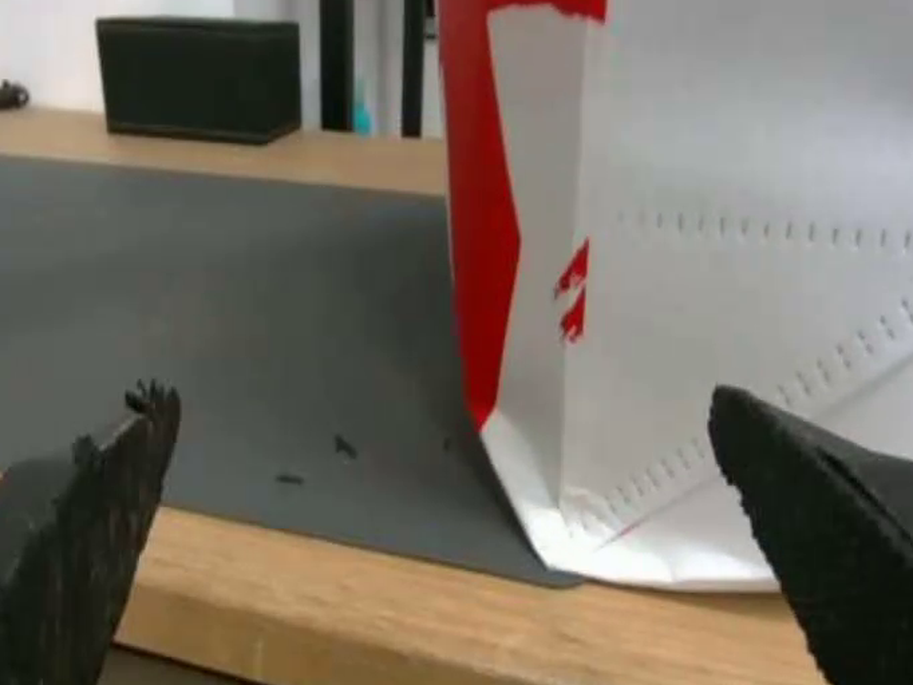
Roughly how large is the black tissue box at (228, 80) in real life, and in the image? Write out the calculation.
Real size ≈ 22.5 cm
Edge pixels: (102, 75), (299, 83)
Size in pixels = sqrt((299 - 102)^2 + (83 - 75)^2) = 197 px
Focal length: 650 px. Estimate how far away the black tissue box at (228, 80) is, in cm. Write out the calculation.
Depth = focal length * real size / size in pixels = 650 * 22.5 / 197 = 74.2 cm
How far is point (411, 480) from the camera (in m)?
0.267
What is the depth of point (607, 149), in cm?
18.8
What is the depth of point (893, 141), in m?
0.179
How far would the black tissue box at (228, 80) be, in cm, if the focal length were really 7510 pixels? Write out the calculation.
Depth = focal length * real size / size in pixels = 7510 * 22.5 / 197 = 857.7 cm
